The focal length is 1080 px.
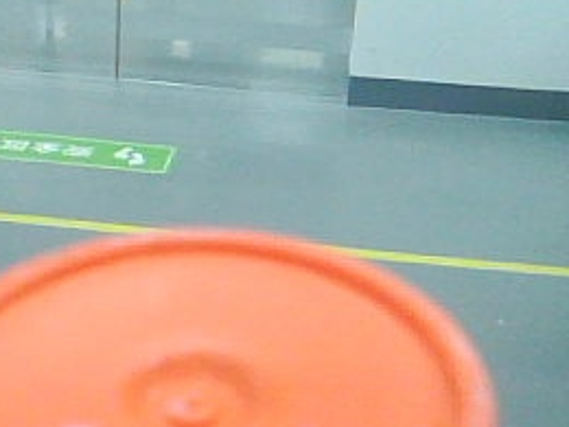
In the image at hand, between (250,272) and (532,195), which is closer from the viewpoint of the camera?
(250,272)

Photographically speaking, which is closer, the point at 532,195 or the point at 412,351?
the point at 412,351

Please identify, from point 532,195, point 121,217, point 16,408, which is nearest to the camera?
point 16,408

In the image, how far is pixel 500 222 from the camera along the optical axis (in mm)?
3194

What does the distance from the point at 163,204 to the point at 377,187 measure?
704 millimetres

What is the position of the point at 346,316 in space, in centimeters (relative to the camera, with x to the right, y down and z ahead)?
(0.5, 0.8, 8.7)

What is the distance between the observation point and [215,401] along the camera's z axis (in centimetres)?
7.9

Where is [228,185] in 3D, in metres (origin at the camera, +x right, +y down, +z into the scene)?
(-0.167, -0.088, 3.290)

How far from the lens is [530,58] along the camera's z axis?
418.9 centimetres

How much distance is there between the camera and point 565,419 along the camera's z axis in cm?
216.7

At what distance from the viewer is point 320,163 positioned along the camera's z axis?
357.2 cm

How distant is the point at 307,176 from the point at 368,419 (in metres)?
3.345

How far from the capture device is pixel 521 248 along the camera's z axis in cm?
300.5

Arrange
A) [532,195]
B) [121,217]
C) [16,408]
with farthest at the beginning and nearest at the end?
[532,195]
[121,217]
[16,408]

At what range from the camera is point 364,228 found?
9.979 feet

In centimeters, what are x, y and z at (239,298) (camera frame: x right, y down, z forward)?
(-0.4, 0.7, 8.8)

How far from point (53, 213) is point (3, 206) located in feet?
0.484

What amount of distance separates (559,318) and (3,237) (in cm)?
139.3

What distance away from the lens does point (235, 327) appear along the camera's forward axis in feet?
0.281

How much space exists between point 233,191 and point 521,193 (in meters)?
0.906

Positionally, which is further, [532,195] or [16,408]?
[532,195]

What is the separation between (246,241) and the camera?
0.313 ft
